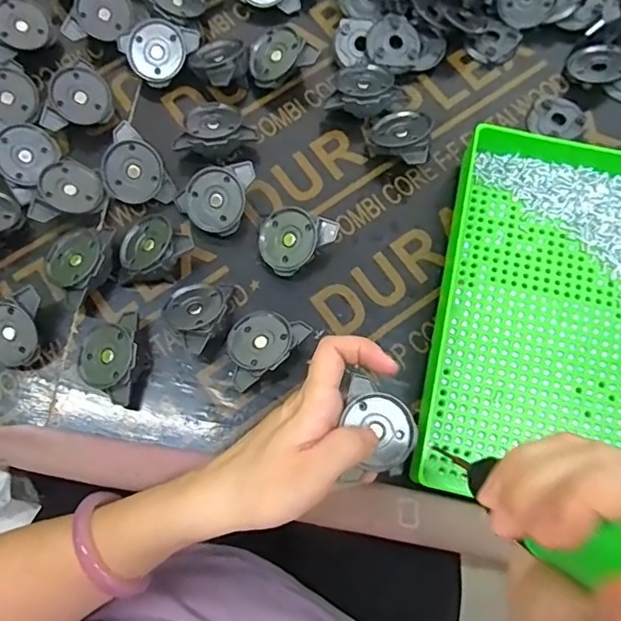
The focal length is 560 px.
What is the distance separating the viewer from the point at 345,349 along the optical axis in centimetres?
32.2

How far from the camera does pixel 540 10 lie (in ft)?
1.480

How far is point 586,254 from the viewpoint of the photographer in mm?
401

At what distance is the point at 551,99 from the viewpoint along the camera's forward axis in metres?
0.444

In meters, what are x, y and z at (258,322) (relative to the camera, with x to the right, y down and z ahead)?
(-0.035, 0.008, 0.368)

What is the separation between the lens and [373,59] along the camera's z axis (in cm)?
43.1

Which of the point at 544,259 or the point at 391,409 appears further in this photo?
the point at 544,259

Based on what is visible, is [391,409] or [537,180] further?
[537,180]

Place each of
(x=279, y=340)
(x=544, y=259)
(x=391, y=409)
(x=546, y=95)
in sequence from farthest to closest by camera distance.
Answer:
(x=546, y=95), (x=544, y=259), (x=279, y=340), (x=391, y=409)

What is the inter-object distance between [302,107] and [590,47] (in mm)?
224

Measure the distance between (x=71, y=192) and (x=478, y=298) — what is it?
0.292 metres

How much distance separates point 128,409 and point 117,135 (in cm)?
19.1

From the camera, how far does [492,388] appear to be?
0.372 metres

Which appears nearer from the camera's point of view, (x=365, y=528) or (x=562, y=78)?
(x=365, y=528)

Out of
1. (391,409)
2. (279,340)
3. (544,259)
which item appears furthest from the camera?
(544,259)

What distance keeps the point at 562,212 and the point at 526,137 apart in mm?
58

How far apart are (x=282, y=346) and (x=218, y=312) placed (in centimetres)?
4.7

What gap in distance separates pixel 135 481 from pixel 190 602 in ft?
0.400

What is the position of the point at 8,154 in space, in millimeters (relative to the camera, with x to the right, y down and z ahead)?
(-212, -109, 378)

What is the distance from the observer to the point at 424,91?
44.8cm

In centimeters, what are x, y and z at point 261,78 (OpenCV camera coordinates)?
(-3.8, -17.4, 42.7)

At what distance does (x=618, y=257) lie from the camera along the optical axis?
1.312ft

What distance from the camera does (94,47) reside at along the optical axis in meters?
0.434
